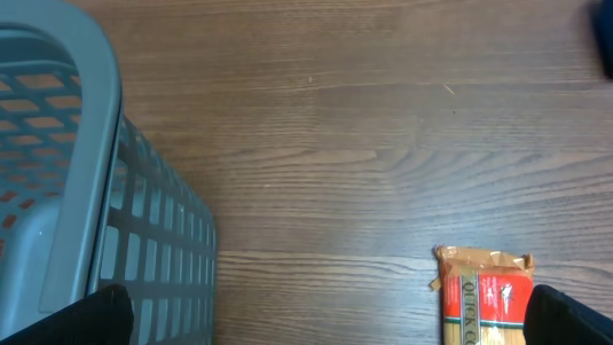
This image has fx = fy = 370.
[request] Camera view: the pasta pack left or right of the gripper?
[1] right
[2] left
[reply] [1] right
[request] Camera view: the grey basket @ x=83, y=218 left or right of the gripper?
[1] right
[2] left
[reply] [2] left
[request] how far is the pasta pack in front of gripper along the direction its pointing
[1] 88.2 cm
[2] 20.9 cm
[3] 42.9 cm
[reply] [2] 20.9 cm
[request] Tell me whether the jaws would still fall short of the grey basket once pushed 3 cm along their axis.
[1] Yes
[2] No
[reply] [1] Yes
